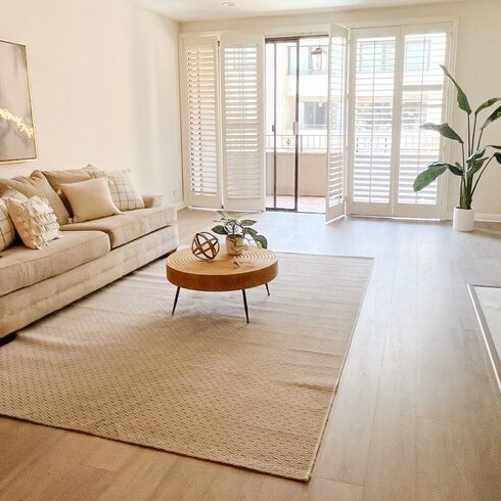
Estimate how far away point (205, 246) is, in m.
3.254
